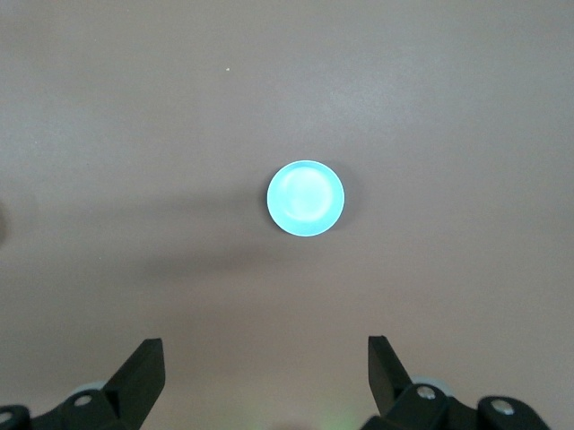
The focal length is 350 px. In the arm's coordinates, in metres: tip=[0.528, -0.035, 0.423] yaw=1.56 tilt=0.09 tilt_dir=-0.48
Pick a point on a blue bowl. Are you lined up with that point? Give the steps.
Blue bowl: pixel (306, 197)
Going straight down, the gripper lands at: (290, 202)
Error right in the picture ≈ 0.027 m
Error up in the picture ≈ 0.008 m
Picture right, in the arm's axes = (cos(yaw), sin(yaw)) = (cos(1.56), sin(1.56)) = (0.011, 1.000)
Picture up, in the arm's axes = (-sin(yaw), cos(yaw)) = (-1.000, 0.011)
Move = error right × picture right + error up × picture up = 0.027 × (0.011, 1.000) + 0.008 × (-1.000, 0.011) = (-0.008, 0.027) m
Goal = tip + move = (0.528, -0.035) + (-0.008, 0.027) = (0.520, -0.008) m
Length of the move = √((-0.008)² + 0.027²) = 0.028 m
Lined up (within 0.02 m)? 0.028 ≥ 0.02, so no
